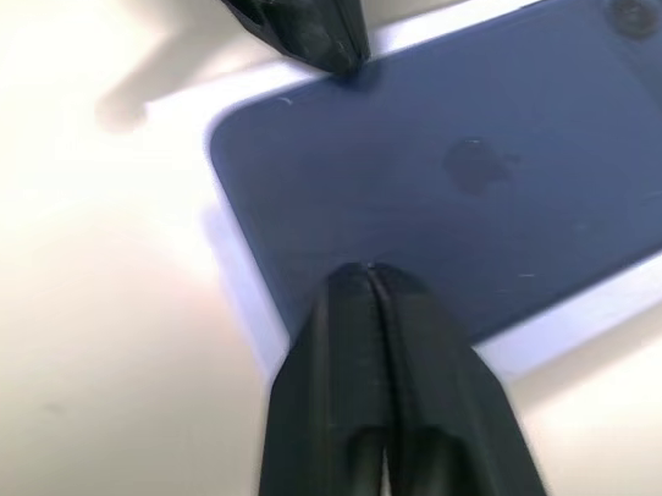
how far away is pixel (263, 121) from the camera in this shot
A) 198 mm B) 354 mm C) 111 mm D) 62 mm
C
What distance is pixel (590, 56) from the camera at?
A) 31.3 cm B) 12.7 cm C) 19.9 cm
B
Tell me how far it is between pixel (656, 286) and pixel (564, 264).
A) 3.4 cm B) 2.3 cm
B
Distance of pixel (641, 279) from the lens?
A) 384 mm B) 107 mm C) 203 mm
B
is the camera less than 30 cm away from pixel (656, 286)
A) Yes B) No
A
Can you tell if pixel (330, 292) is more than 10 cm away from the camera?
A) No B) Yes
A
